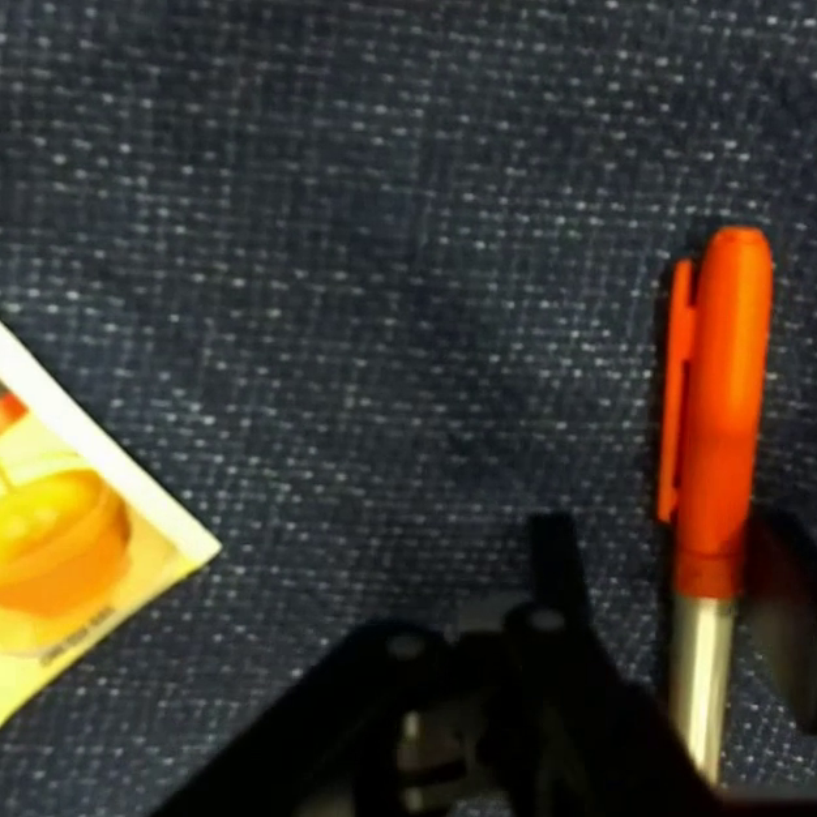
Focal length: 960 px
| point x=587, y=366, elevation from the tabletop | 0.0 centimeters |
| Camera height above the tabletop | 15.5 centimeters |
